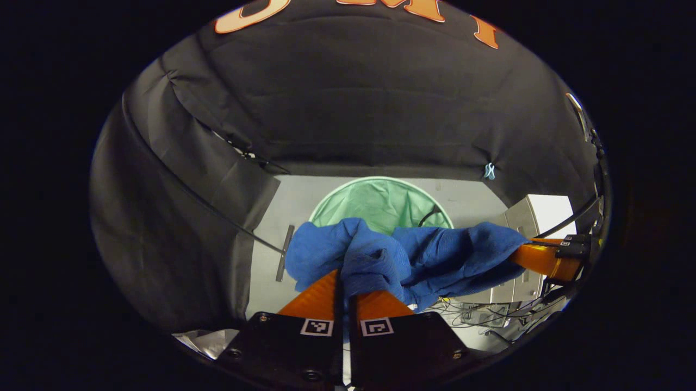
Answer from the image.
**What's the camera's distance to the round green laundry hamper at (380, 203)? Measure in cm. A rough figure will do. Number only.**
58

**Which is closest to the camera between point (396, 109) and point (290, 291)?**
point (396, 109)

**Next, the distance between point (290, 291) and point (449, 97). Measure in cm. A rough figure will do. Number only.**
119

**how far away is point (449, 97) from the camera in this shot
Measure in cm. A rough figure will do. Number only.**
47

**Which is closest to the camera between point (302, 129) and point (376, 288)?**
point (376, 288)

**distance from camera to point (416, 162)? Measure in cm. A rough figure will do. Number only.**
85

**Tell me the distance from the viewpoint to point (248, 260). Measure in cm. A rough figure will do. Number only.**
78

